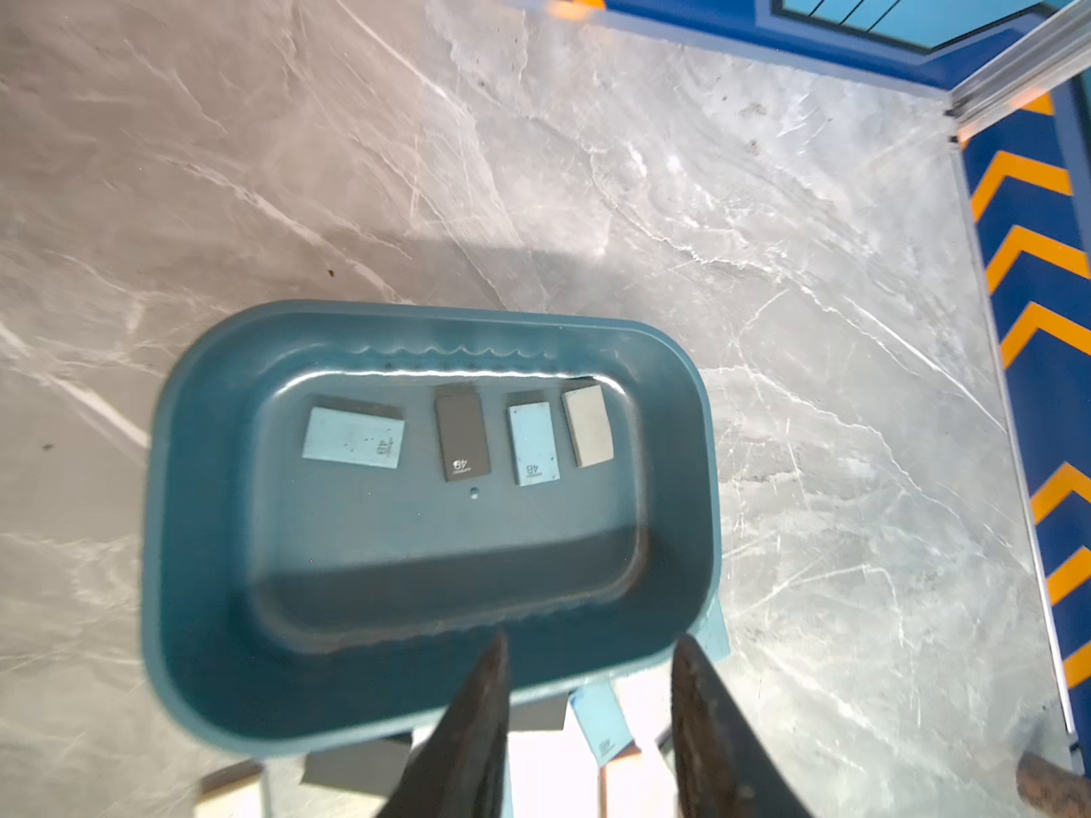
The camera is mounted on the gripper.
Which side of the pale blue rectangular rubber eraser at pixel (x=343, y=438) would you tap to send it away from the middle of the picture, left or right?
right
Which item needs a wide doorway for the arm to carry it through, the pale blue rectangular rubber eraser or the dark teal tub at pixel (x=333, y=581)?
the dark teal tub
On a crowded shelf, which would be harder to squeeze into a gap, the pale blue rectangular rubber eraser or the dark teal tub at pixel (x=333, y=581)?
the dark teal tub
